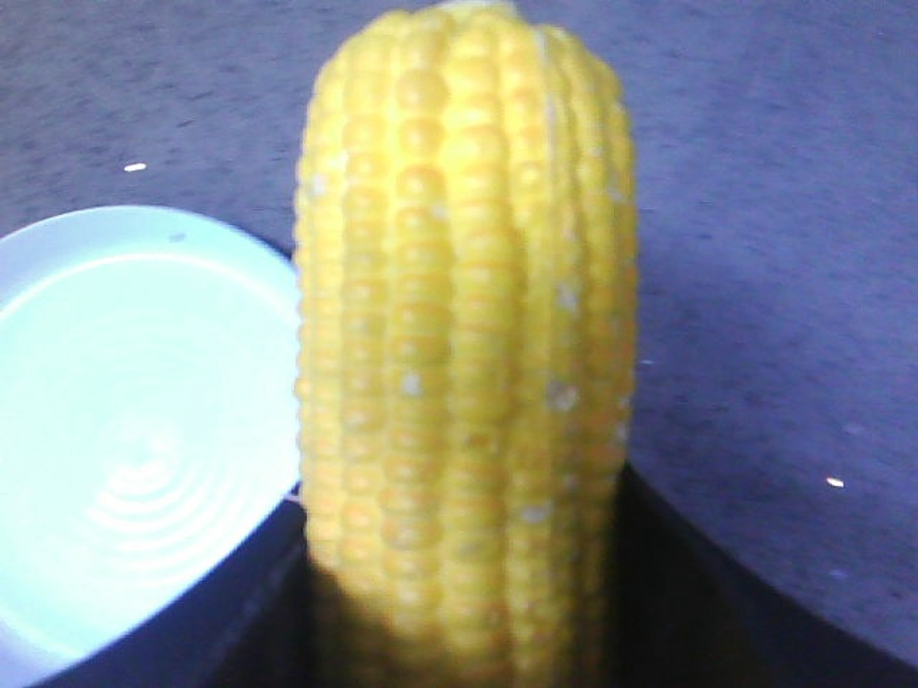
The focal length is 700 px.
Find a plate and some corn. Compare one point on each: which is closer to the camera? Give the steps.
Plate: at (148, 318), depth: about 27.8 cm
Corn: at (466, 244), depth: about 8.0 cm
Depths: 8.0 < 27.8
Closer: corn
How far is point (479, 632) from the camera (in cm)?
7.8
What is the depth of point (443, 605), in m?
0.078
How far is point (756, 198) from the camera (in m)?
0.285
